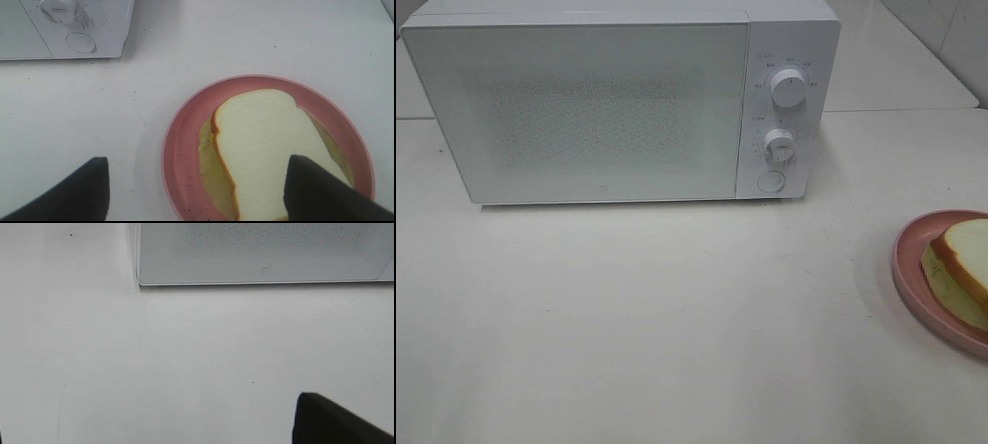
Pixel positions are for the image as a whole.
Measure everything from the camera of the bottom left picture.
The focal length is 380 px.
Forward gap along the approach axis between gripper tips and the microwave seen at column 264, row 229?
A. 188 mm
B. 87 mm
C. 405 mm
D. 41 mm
C
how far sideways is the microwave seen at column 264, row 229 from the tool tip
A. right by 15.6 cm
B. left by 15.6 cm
A
